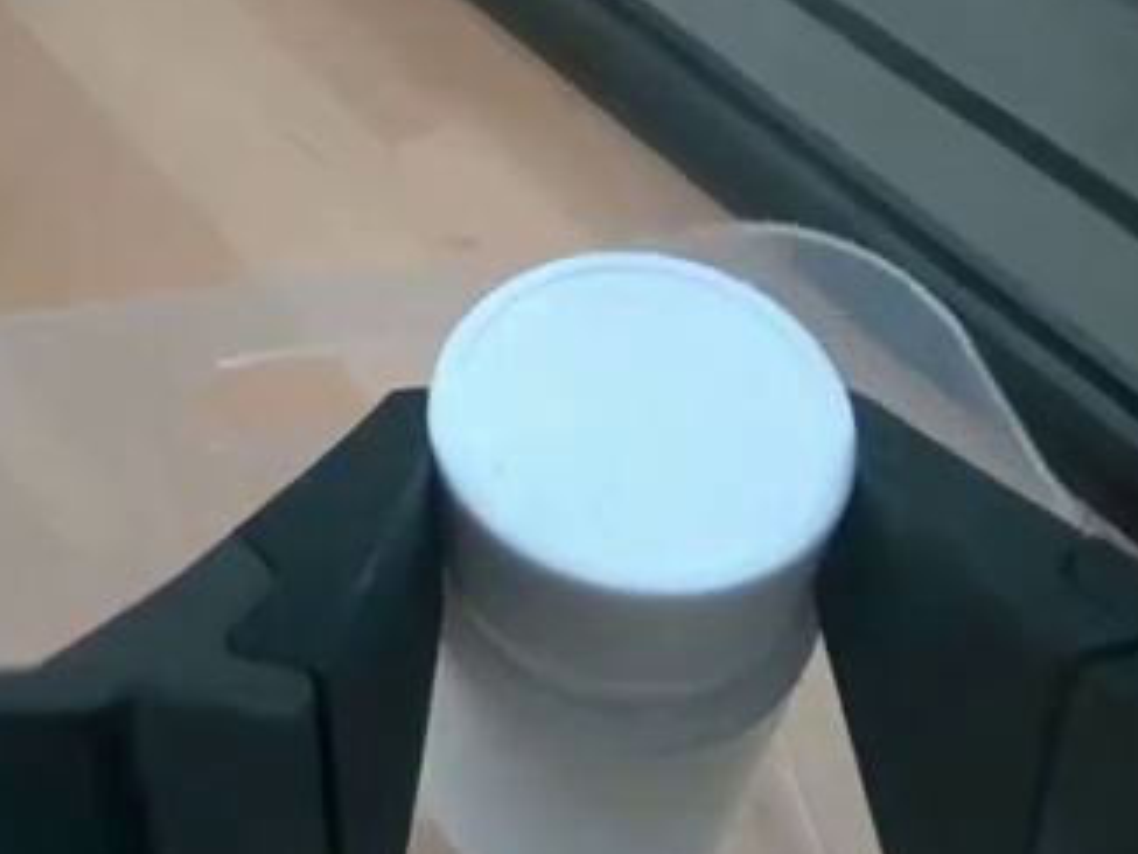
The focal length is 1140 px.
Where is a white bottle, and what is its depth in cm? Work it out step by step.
Pixel: (639, 411)
Endpoints: (448, 577), (805, 581)
Apparent size = √((805 - 448)² + (581 - 577)²) = 357 px
Actual size ≈ 2.8 cm
Depth = focal length × actual size / apparent size = 1140 × 2.8 / 357 = 8.9 cm
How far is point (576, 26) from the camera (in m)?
0.29
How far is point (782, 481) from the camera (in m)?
0.09
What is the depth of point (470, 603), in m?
0.09
